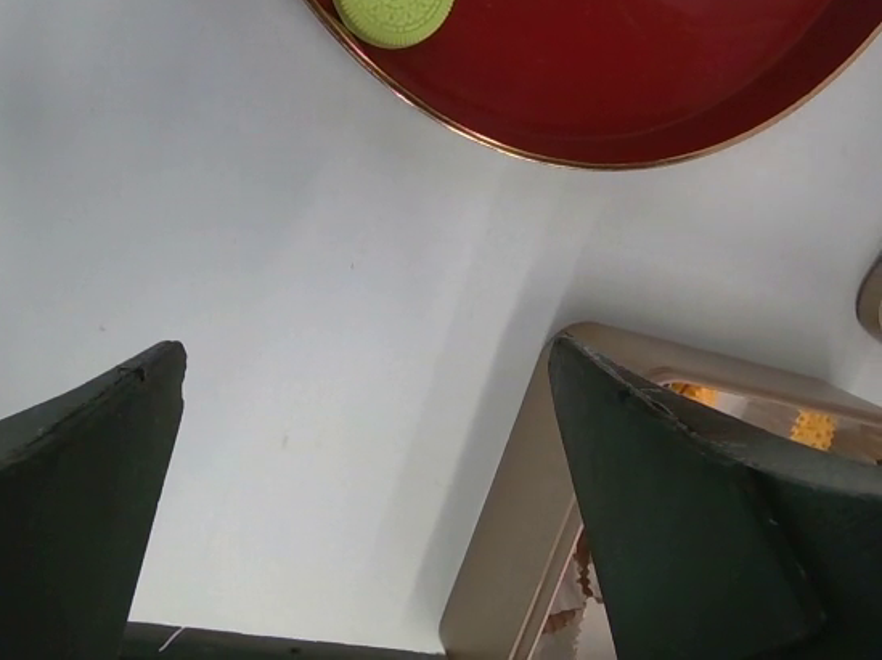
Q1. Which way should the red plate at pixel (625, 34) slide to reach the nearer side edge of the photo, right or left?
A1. right

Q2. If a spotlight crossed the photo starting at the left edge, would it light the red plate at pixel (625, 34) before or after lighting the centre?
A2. after

